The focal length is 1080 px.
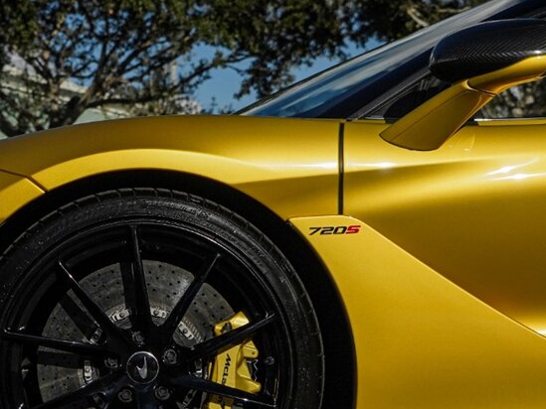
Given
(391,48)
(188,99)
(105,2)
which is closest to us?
(391,48)

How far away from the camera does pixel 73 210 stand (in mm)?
2229

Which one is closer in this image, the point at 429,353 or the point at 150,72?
the point at 429,353

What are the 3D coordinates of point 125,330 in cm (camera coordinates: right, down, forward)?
(-30, 26, 221)

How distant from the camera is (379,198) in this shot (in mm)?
2243

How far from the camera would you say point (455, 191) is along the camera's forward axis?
7.43 ft

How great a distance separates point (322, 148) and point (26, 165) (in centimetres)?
63

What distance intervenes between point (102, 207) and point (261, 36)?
2047 centimetres

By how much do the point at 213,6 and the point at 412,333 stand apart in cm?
1912

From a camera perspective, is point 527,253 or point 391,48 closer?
point 527,253

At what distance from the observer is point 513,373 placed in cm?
223

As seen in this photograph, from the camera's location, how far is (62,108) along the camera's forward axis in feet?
71.3

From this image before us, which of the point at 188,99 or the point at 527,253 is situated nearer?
the point at 527,253

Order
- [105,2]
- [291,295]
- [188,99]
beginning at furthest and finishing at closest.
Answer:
[188,99] > [105,2] > [291,295]

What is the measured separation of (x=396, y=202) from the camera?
2.24 m

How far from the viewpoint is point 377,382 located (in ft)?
7.17

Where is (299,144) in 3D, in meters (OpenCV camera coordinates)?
(0.06, -0.13, 2.30)

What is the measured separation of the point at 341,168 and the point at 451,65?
0.31 meters

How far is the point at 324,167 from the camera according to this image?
226 centimetres

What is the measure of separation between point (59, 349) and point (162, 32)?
18.9m

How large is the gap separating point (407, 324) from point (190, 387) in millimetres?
459

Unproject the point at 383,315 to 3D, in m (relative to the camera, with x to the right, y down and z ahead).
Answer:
(0.22, 0.23, 2.20)

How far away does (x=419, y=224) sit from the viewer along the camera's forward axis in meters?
2.24
